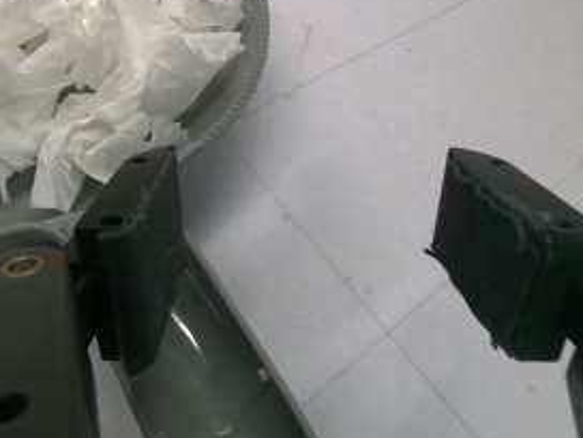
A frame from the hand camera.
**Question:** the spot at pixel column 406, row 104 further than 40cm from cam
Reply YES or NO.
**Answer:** NO

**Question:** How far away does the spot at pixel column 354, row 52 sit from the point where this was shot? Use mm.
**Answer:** Its depth is about 197mm.

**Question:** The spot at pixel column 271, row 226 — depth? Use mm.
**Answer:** About 154mm.

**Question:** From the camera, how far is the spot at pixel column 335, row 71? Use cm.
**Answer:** The spot at pixel column 335, row 71 sits about 19.0cm away.

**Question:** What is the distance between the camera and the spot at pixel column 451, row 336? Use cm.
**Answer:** The depth is 14.6cm.

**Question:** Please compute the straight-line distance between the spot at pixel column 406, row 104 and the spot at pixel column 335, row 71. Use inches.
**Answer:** Straight line: 1.2in.

